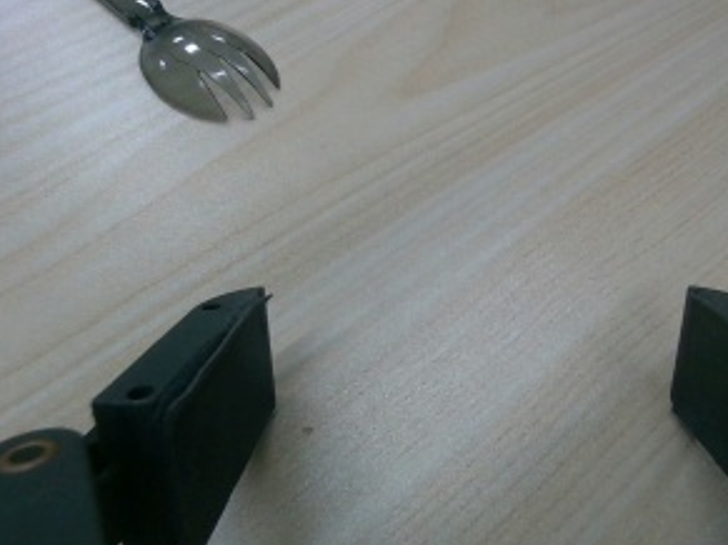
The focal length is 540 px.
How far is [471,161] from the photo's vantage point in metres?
0.136

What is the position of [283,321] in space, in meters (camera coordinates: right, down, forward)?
(-0.017, 0.010, 0.119)

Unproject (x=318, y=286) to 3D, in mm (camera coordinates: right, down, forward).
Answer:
(-9, 3, 122)

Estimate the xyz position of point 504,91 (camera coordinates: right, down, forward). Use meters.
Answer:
(0.039, -0.050, 0.148)

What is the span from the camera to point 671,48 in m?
0.152

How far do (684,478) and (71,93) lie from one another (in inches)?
6.94

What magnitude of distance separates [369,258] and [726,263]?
3.24 inches

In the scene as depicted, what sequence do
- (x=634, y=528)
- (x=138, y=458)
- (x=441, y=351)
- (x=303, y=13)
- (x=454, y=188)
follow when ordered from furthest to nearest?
1. (x=303, y=13)
2. (x=454, y=188)
3. (x=441, y=351)
4. (x=634, y=528)
5. (x=138, y=458)

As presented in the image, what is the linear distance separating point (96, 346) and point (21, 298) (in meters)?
0.022

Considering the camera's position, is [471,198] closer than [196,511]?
No

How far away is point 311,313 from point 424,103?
2.66 inches

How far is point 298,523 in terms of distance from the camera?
0.325ft

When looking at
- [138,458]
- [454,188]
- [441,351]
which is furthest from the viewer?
[454,188]

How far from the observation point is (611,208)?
0.125 metres

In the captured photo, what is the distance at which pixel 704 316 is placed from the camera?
3.08 inches

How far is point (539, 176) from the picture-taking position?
132mm

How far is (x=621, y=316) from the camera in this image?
112mm

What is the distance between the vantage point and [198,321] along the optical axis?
3.20 inches

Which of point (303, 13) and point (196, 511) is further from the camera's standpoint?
point (303, 13)

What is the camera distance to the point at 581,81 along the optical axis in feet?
0.484

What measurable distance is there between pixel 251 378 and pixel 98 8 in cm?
14.8

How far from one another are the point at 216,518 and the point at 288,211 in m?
0.076

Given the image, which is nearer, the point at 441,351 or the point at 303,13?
the point at 441,351
